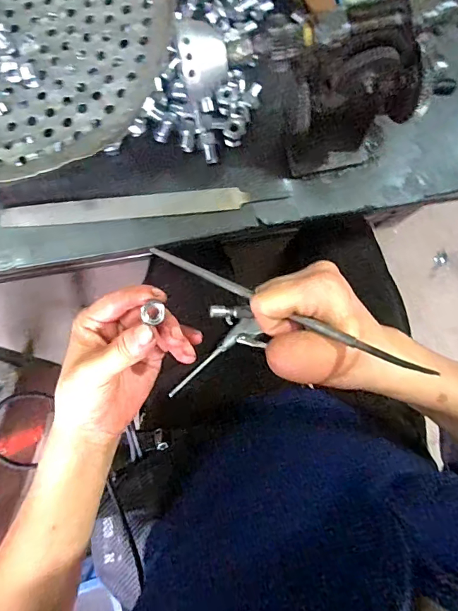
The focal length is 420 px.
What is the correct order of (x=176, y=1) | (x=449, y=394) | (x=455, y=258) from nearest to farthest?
(x=449, y=394) → (x=176, y=1) → (x=455, y=258)

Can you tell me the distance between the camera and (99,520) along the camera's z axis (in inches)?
19.22

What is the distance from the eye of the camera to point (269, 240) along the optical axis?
643 mm

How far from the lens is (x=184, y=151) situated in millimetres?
436

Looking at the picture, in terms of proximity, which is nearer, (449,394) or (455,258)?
(449,394)

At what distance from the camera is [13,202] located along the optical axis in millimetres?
431

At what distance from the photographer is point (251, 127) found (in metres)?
0.438

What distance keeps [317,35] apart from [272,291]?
18.2cm

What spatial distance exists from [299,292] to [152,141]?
273 mm

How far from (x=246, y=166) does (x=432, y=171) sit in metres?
0.202

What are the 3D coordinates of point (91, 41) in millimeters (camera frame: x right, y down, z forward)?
(-140, -269, 397)

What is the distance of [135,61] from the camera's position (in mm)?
391

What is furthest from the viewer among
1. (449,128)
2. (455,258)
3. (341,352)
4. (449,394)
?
(455,258)

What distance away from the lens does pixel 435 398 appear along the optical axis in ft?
0.957

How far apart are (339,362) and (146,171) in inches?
12.01

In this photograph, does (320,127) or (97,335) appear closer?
(97,335)

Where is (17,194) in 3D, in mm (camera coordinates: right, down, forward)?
(-228, -120, 430)

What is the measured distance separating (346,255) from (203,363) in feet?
0.820

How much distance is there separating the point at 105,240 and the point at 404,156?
1.092ft

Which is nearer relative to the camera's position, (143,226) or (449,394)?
(449,394)

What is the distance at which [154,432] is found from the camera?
1.722 feet

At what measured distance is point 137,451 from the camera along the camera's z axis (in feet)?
1.600

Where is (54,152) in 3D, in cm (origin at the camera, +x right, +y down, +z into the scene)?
(-16.8, -14.8, 38.3)
